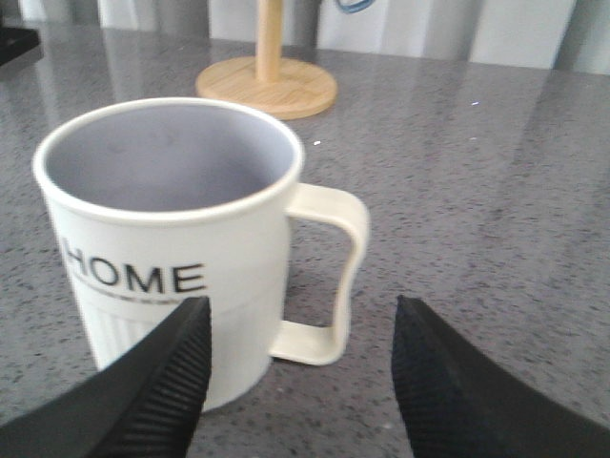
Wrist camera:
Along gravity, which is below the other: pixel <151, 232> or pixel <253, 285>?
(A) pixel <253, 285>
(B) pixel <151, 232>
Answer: (A)
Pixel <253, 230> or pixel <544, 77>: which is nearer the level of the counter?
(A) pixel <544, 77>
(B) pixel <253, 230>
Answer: (A)
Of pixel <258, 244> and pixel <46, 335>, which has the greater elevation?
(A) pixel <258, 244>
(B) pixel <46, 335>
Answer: (A)
